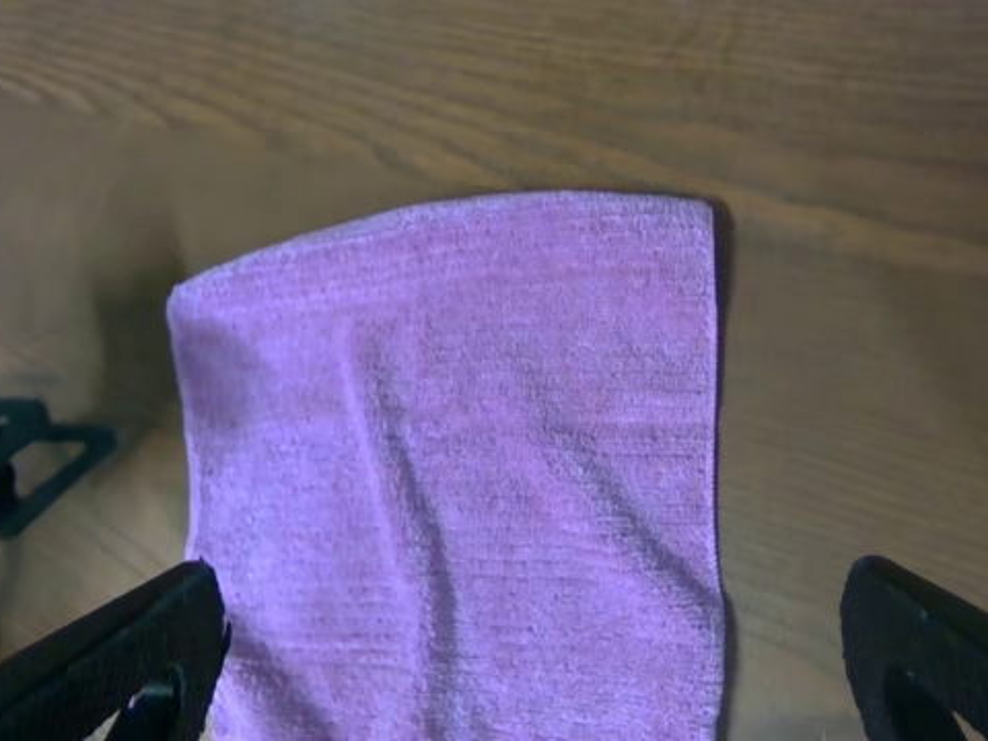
The purple cloth at (x=449, y=359) lies roughly 25.1 cm from the fingertips.
